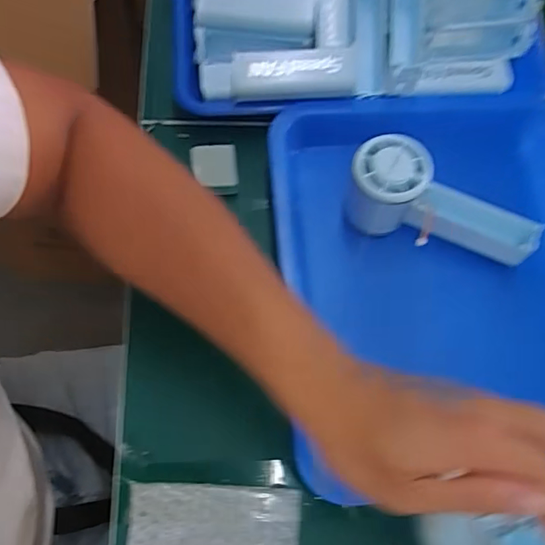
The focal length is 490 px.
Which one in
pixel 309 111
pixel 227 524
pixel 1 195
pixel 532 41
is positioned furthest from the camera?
pixel 532 41

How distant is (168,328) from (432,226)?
0.754 ft

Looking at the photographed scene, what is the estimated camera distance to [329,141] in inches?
18.46

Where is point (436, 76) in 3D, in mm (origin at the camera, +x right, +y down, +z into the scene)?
(148, -168, 488)

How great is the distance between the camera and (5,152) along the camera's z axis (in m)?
0.247

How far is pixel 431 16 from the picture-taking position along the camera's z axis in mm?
471

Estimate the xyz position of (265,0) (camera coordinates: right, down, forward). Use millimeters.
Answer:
(-6, -229, 486)

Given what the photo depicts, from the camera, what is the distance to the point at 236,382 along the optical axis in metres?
0.369

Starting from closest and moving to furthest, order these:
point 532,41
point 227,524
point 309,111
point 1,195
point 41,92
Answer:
point 1,195 < point 41,92 < point 227,524 < point 309,111 < point 532,41

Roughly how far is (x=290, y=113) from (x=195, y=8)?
138 millimetres

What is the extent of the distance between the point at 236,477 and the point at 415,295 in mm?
230

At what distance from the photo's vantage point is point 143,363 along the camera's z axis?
370mm

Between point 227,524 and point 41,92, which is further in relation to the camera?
point 227,524

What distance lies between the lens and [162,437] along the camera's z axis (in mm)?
355

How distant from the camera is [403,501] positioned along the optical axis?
215mm

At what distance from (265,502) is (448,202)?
274 millimetres

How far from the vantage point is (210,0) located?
19.27 inches

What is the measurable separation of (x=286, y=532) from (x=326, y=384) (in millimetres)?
158

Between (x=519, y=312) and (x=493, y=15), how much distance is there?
267 millimetres

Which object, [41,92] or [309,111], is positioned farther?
[309,111]

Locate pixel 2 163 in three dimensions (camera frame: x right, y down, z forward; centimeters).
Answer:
(-13.0, -4.8, 24.7)

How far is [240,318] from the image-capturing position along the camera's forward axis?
0.269 metres

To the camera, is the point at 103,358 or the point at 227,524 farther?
the point at 103,358
